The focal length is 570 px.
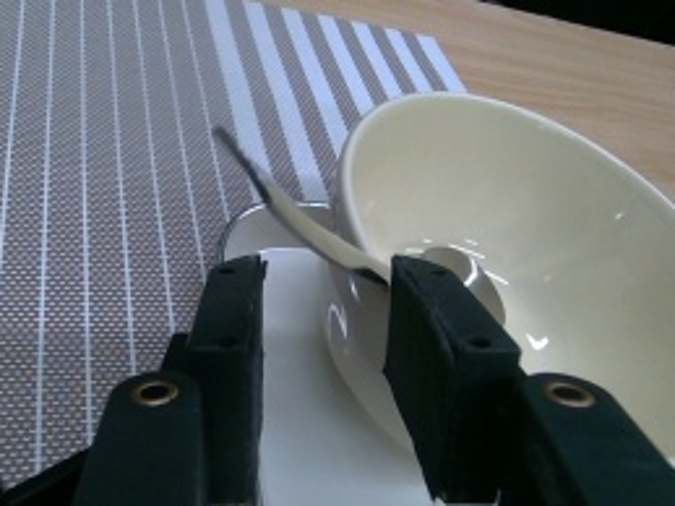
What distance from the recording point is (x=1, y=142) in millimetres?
192

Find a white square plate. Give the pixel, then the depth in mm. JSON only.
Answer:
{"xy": [306, 468], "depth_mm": 160}

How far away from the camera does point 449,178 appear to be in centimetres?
20.0

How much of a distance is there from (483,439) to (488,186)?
0.459ft

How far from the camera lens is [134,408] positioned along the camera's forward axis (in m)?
0.06

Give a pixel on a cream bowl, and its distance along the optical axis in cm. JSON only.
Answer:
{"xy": [564, 259], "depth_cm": 21.0}

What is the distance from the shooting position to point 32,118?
0.671 feet

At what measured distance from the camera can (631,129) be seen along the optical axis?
0.39 m

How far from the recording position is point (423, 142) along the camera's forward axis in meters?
0.19

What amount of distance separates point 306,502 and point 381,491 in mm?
24

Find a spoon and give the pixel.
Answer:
(293, 215)

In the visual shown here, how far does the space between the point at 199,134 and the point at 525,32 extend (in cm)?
30.1

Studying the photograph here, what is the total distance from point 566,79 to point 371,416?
0.32 meters

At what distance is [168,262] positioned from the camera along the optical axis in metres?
0.19

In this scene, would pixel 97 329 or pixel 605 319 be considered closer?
pixel 97 329

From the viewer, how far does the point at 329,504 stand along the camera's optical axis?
156 millimetres

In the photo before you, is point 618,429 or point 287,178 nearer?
point 618,429

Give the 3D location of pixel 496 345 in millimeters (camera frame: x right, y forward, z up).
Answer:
(21, 78, -12)

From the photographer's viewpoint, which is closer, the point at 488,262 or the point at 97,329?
the point at 97,329

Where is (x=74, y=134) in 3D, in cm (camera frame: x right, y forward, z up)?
(-10.1, 20.7, 4.5)
